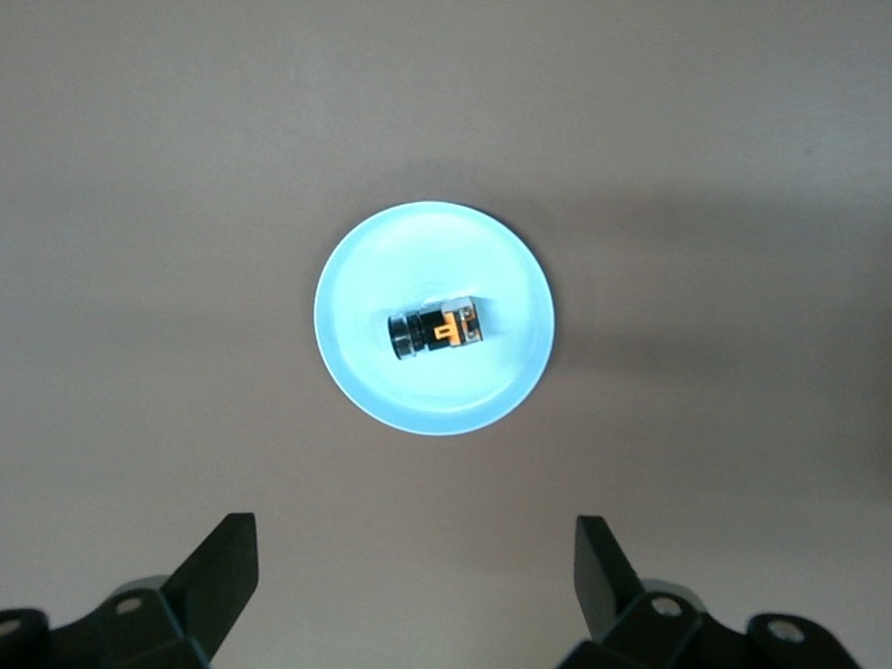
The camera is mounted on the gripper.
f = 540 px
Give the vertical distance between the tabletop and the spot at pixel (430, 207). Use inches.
About 0.6 inches
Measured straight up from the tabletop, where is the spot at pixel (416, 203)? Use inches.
About 0.7 inches
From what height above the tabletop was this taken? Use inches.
About 16.3 inches
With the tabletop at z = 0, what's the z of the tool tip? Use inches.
About 10.9 inches
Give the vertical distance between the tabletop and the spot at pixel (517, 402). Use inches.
About 0.8 inches
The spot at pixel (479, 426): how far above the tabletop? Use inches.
About 0.7 inches
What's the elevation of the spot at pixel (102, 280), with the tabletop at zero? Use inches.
About 0.0 inches
